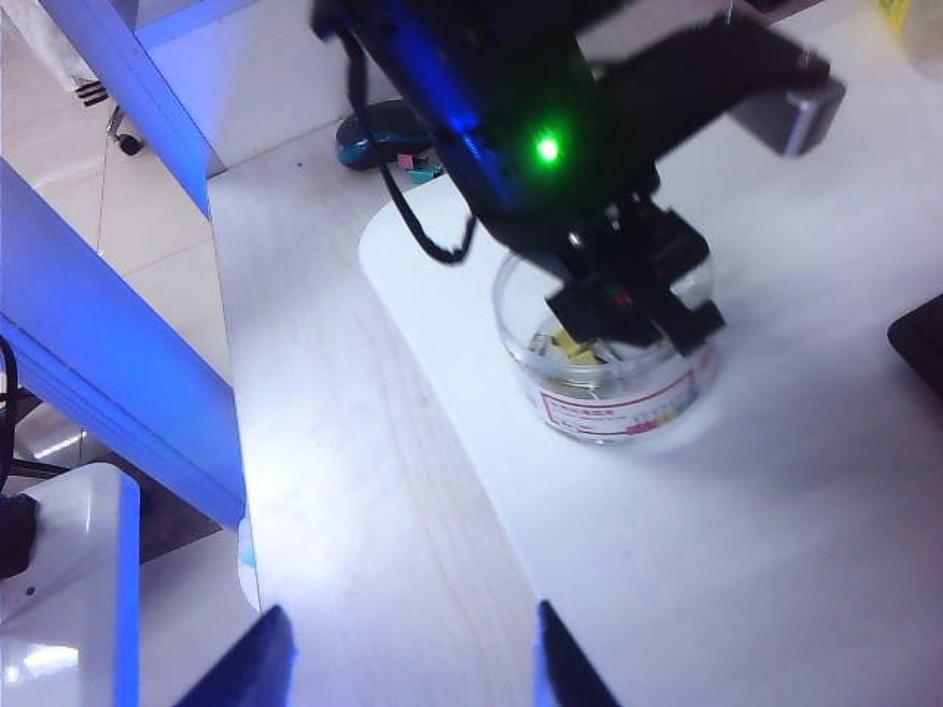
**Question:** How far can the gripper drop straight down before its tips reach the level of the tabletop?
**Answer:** 8.0 inches.

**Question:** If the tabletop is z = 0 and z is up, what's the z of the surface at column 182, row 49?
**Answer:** 2.6 inches.

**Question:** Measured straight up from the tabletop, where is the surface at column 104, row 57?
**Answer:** 3.4 inches.

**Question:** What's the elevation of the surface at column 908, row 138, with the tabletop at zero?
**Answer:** 0.0 inches.

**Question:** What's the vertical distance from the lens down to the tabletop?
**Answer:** 11.6 inches.

